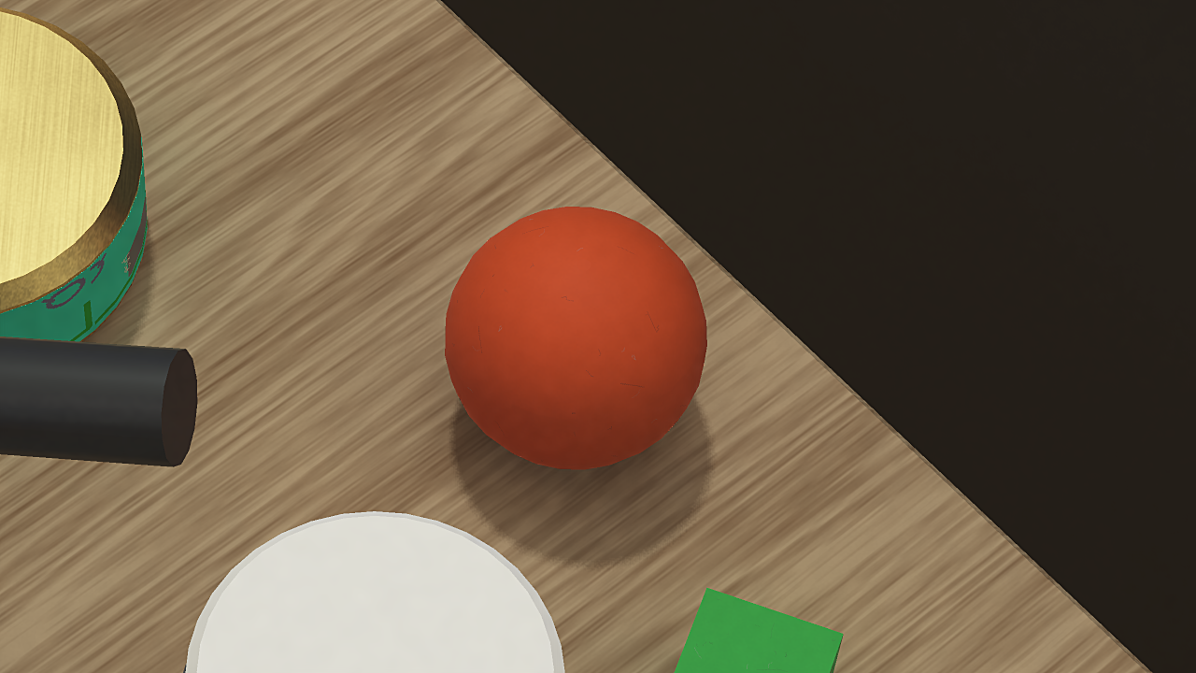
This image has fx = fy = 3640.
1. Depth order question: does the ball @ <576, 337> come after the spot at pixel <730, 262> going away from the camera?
no
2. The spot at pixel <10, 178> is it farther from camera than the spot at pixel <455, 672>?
yes
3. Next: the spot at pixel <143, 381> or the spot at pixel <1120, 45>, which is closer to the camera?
the spot at pixel <143, 381>
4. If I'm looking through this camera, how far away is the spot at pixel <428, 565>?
24.1 inches
